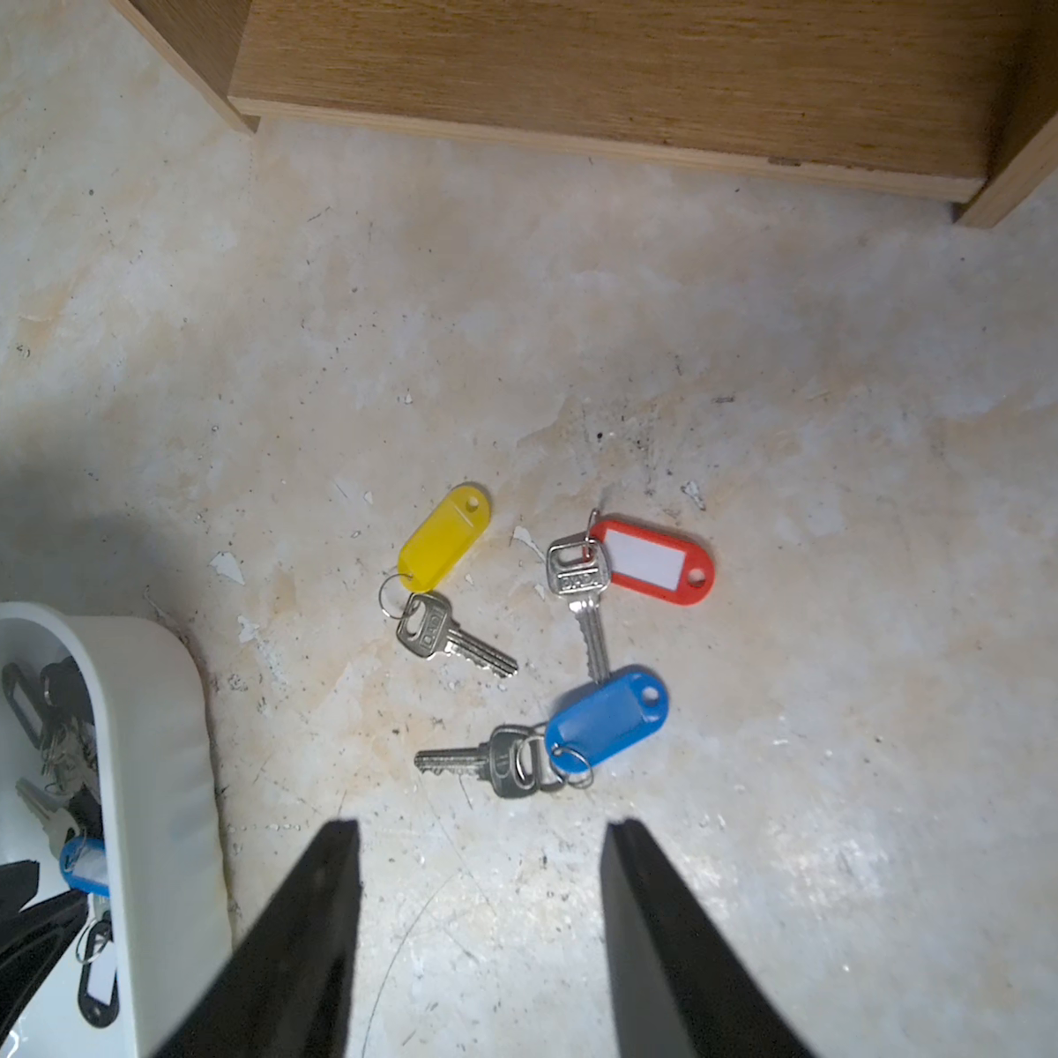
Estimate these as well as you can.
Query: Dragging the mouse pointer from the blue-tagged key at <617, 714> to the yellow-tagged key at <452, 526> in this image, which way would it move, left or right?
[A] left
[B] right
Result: [A]
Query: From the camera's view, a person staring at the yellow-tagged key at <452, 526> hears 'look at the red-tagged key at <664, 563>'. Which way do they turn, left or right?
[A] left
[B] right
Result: [B]
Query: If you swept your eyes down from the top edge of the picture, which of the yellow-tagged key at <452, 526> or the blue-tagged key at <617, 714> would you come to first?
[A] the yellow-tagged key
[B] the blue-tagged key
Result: [A]
